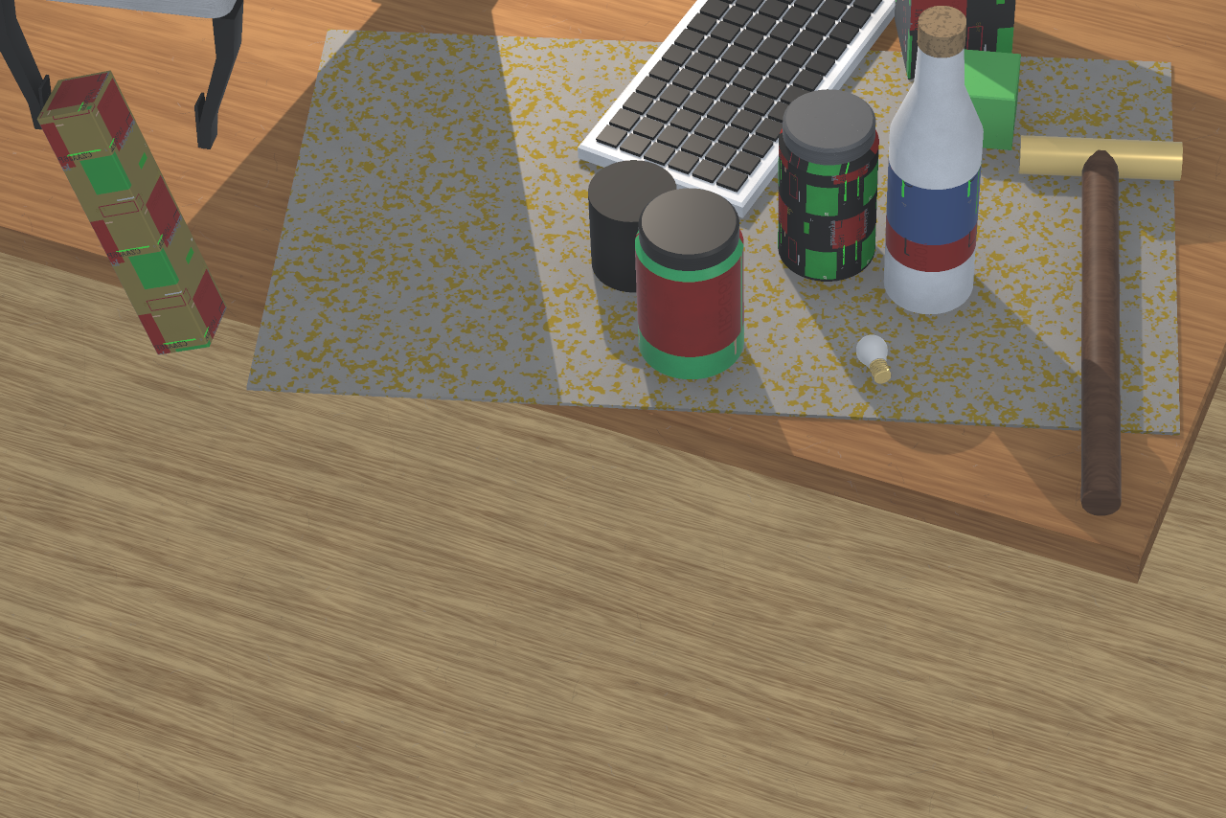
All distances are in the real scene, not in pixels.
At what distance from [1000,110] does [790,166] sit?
201mm

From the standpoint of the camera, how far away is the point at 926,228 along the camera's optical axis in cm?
219.6

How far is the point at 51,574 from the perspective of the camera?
9.798 feet

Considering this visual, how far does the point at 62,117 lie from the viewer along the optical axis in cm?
205.5

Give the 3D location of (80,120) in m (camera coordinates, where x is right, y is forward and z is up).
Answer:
(-0.323, 2.054, 0.175)

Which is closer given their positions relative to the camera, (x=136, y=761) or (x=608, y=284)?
(x=608, y=284)

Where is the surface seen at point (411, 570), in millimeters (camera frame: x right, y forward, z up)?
(-177, 2977, -142)

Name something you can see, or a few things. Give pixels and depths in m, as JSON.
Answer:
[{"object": "jar", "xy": [828, 185], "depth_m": 2.204}, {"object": "box", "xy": [132, 212], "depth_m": 2.093}]

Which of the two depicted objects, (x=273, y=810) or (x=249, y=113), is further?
(x=273, y=810)

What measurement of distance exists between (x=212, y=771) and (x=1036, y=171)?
3.055 ft

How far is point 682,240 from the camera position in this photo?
7.032 feet

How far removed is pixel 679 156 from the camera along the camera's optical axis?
2341 millimetres

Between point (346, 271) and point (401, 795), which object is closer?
point (346, 271)

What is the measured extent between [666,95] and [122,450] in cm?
88.9

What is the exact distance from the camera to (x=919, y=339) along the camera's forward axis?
2.240 metres

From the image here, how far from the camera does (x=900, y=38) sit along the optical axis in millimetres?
2430

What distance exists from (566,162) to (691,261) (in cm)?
25.5

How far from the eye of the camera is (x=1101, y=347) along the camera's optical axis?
219.5 cm
